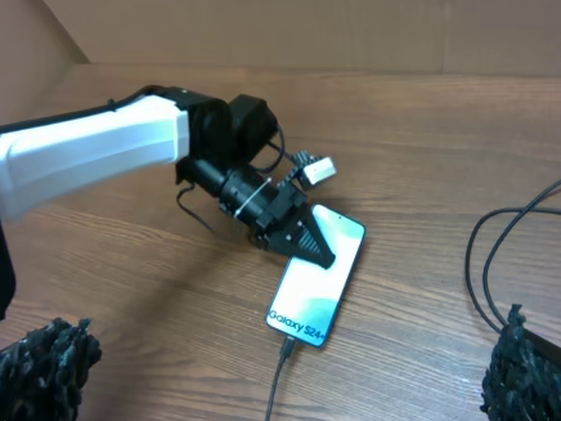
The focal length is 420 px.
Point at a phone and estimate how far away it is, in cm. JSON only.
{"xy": [313, 285], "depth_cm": 49.3}
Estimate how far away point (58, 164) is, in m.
0.317
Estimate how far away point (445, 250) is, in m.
0.525
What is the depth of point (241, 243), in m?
0.607
